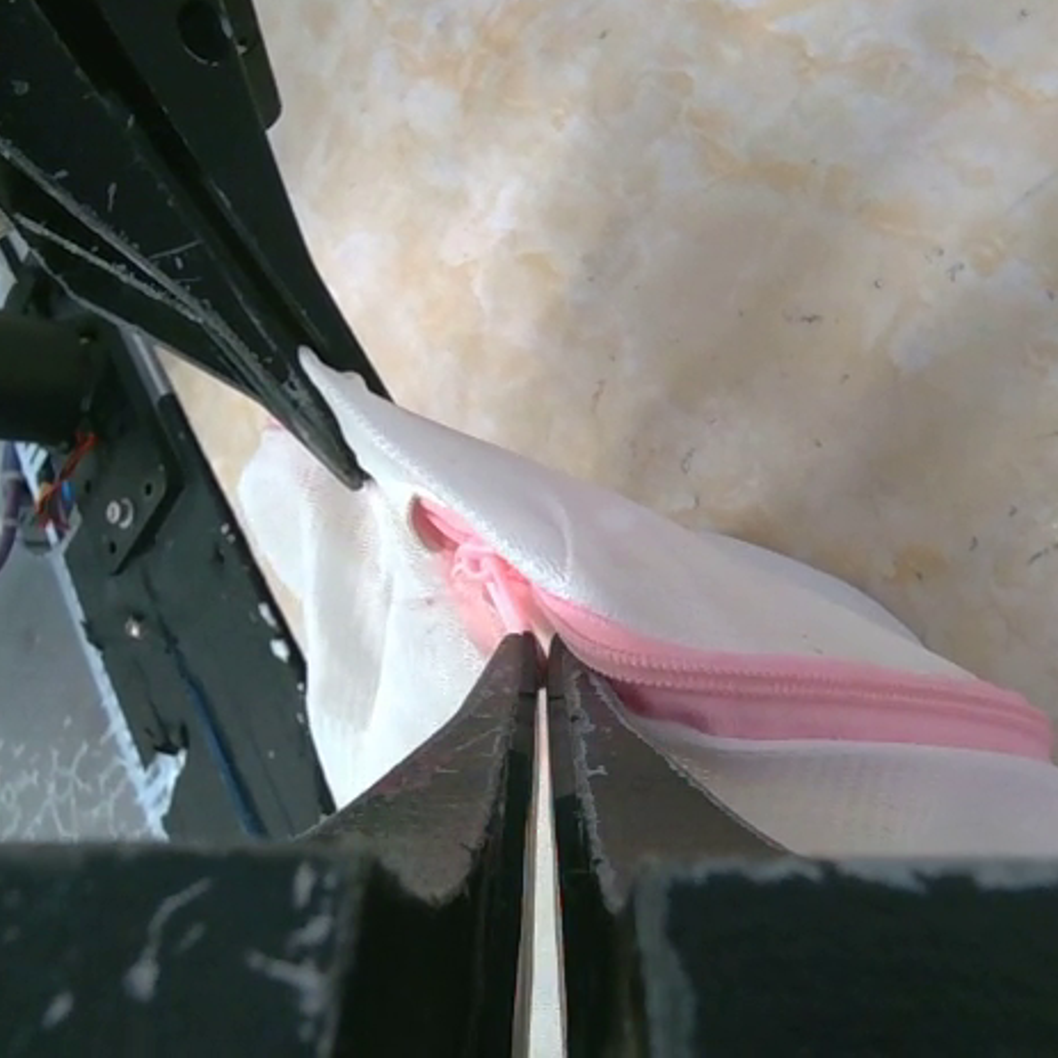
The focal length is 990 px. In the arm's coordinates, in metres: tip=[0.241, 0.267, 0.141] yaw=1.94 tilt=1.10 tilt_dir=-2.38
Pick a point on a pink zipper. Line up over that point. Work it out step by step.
Pink zipper: pixel (778, 698)
Where the gripper would land: (858, 637)
Error right in the image ≈ 0.033 m (measured parallel to the ground, though from here the point appears left of the landing spot)
Error up in the image ≈ -0.005 m
Image right, in the arm's axes = (cos(yaw), sin(yaw)) = (cos(1.94), sin(1.94)) = (-0.361, 0.933)
Image up, in the arm's axes = (-sin(yaw), cos(yaw)) = (-0.933, -0.361)
Move = error right × image right + error up × image up = 0.033 × (-0.361, 0.933) + (-0.005) × (-0.933, -0.361) = (-0.007, 0.033) m
Goal = tip + move = (0.241, 0.267) + (-0.007, 0.033) = (0.234, 0.300) m
Distance to move = √((-0.007)² + 0.033²) = 0.034 m
Lined up before the move (within 0.02 m)? 0.034 ≥ 0.02, so no
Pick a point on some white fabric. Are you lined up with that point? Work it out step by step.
White fabric: pixel (839, 796)
Where the gripper would land: (858, 637)
Error right in the image ≈ 0.037 m
Error up in the image ≈ -0.020 m
Image right, in the arm's axes = (cos(yaw), sin(yaw)) = (cos(1.94), sin(1.94)) = (-0.361, 0.933)
Image up, in the arm's axes = (-sin(yaw), cos(yaw)) = (-0.933, -0.361)
Move = error right × image right + error up × image up = 0.037 × (-0.361, 0.933) + (-0.020) × (-0.933, -0.361) = (0.005, 0.042) m
Goal = tip + move = (0.241, 0.267) + (0.005, 0.042) = (0.246, 0.309) m
Distance to move = √(0.005² + 0.042²) = 0.042 m
Lined up (within 0.02 m)? 0.042 ≥ 0.02, so no
